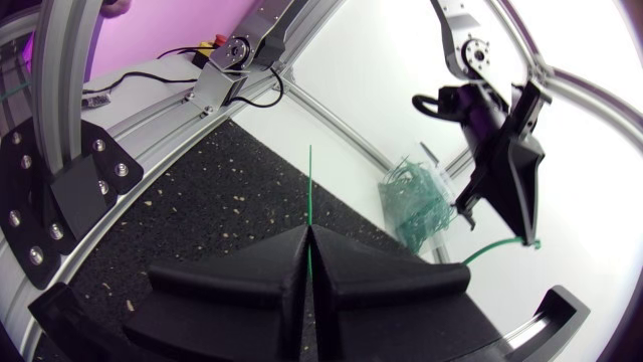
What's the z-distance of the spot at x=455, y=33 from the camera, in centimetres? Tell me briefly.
About 19.6 cm.

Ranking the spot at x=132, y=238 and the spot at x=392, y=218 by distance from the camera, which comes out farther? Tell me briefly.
The spot at x=392, y=218, by depth.

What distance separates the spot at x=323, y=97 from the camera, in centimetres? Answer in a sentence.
I'd estimate 72.2 cm.

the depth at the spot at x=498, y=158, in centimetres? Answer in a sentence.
The camera is 14.0 cm from the spot at x=498, y=158.

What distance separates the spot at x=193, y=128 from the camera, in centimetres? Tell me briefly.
Maybe 26.8 cm.

